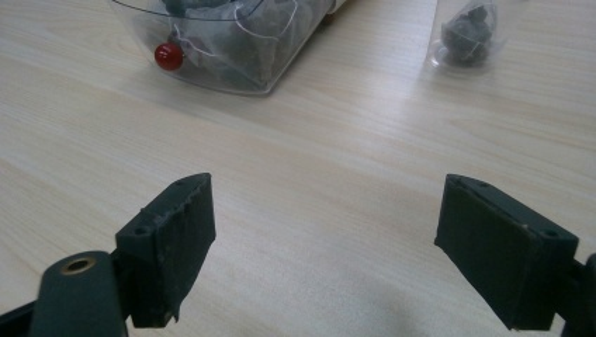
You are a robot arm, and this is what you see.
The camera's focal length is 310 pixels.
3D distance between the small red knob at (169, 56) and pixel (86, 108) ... 3.2 inches
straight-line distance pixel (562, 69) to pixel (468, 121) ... 4.1 inches
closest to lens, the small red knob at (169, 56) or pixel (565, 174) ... pixel (565, 174)
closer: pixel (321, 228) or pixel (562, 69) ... pixel (321, 228)
